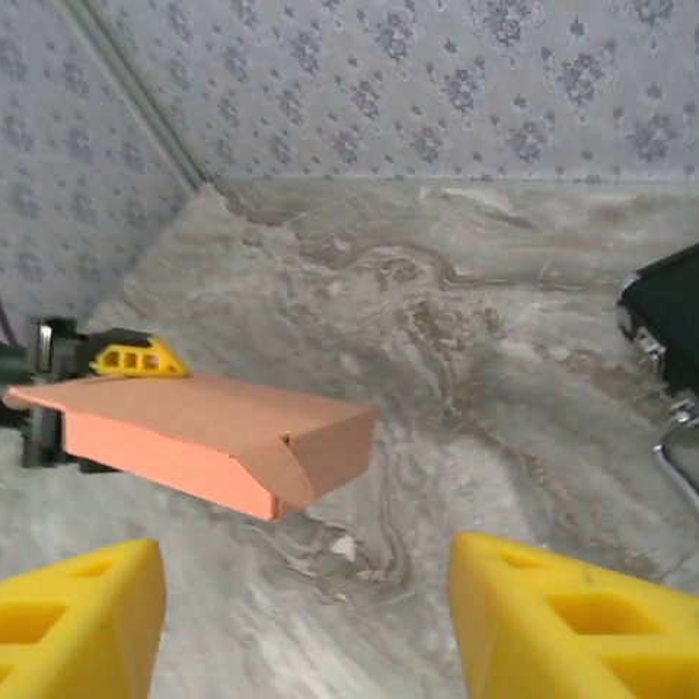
To be level with the black case at (x=692, y=309), the gripper must still advance 275 millimeters.
The sideways correction needed to align the end effector with the black case at (x=692, y=309) is 257 millimeters right.
The gripper's remaining advance to be level with the salmon-orange thin cardboard paper box at (x=255, y=450) is 135 millimeters.
Relative to the jaws, the side-to-side position of the salmon-orange thin cardboard paper box at (x=255, y=450) is 20 millimeters left.
